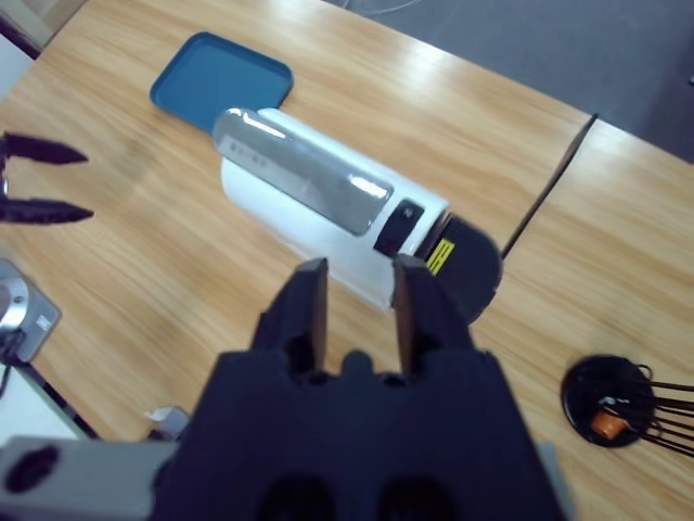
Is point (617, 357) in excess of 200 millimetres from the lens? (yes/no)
Yes.
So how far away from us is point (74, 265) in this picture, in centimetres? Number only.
52.6
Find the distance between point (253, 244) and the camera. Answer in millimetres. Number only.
496
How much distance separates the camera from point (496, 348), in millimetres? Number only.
429
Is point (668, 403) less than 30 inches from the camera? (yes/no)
Yes.
